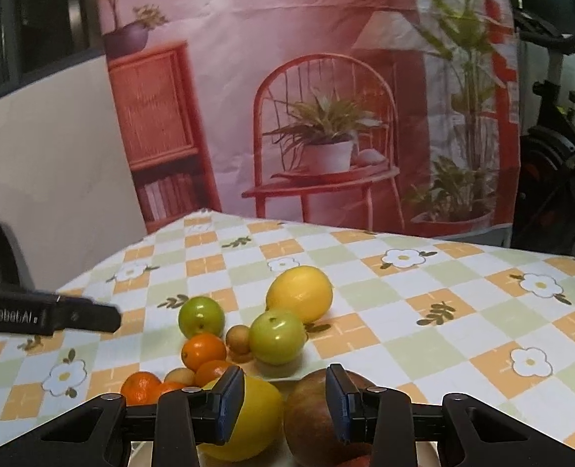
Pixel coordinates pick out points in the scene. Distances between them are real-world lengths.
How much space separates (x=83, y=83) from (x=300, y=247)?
3.351 ft

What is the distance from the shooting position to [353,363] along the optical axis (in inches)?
11.39

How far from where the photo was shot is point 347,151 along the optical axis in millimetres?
999

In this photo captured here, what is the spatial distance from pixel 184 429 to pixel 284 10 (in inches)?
38.69

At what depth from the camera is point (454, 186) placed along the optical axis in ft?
3.609

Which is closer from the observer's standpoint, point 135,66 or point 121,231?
point 135,66

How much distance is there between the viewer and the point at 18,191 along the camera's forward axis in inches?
42.56

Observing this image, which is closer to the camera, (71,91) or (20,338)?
(20,338)

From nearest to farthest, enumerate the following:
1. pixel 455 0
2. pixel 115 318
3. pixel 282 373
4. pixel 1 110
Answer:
pixel 115 318 → pixel 282 373 → pixel 455 0 → pixel 1 110

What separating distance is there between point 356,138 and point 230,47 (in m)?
0.419

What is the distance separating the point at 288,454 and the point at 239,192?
32.40 inches

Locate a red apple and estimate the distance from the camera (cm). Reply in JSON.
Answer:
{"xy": [312, 415], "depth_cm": 17.0}

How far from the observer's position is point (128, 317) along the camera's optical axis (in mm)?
404

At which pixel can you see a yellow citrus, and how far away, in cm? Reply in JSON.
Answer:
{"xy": [248, 420], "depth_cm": 17.6}

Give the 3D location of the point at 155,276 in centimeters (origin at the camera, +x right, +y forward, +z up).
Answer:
(-18.7, 49.6, -5.8)

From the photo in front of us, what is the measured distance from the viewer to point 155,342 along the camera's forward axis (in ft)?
1.150

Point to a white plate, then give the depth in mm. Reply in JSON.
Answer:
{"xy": [275, 466], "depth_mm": 194}

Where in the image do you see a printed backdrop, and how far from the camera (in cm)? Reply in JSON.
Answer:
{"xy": [327, 89], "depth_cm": 92.9}

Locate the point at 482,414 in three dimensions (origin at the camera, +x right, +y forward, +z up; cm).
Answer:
(4.8, 7.2, -4.2)

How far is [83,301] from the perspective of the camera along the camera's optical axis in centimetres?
19.6

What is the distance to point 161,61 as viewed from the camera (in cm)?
81.1
